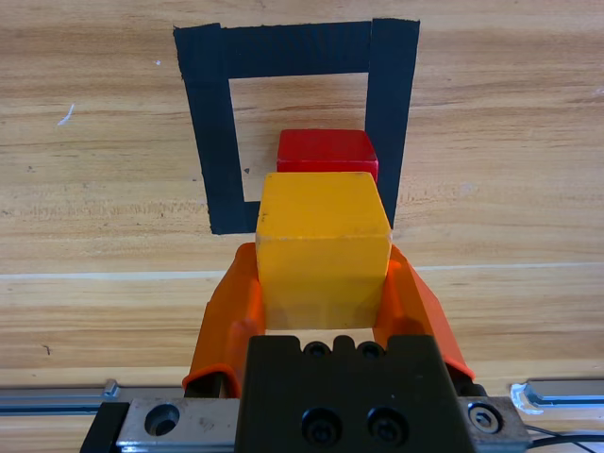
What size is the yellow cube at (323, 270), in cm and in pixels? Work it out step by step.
Actual size ≈ 5.5 cm
Edges: (323, 173), (323, 327)
Size in pixels = 327 - 173 = 154 px
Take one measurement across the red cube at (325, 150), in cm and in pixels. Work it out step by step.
Actual size ≈ 4.1 cm
Edges: (278, 146), (376, 156)
Size in pixels = √((376 - 278)² + (156 - 146)²) = 99 px
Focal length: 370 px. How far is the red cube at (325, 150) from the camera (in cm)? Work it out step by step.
Depth = focal length × actual size / size in pixels = 370 × 4.1 / 99 = 15.3 cm
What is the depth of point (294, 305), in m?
0.123
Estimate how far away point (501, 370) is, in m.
0.278
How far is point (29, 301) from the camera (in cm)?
24.0
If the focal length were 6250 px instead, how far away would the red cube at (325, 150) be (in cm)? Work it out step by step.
Depth = focal length × actual size / size in pixels = 6250 × 4.1 / 99 = 258.8 cm
